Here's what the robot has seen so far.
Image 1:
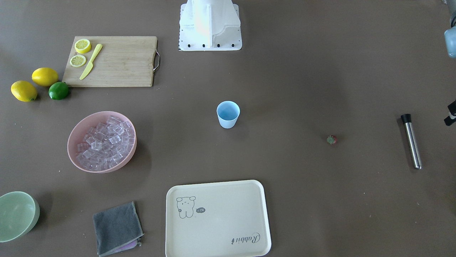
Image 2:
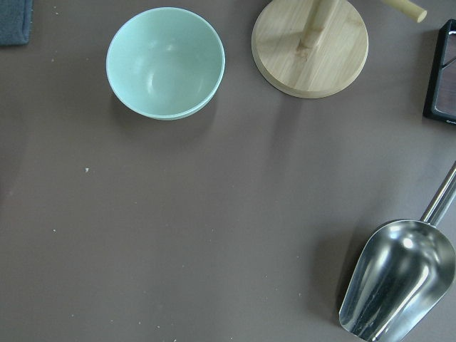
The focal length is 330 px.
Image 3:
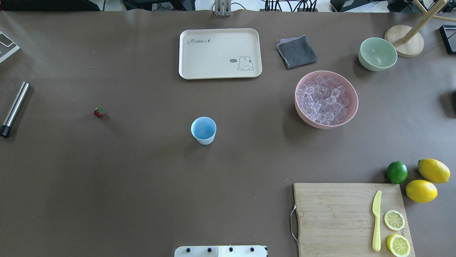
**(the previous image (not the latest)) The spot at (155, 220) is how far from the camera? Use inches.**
approximately 15.8 in

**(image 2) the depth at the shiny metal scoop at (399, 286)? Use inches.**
approximately 14.3 in

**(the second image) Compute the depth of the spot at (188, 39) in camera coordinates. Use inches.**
approximately 15.9 in

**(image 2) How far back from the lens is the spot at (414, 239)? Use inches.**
approximately 14.4 in

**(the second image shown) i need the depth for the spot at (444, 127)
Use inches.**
approximately 16.4 in

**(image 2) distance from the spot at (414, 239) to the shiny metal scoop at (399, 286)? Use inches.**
approximately 2.1 in

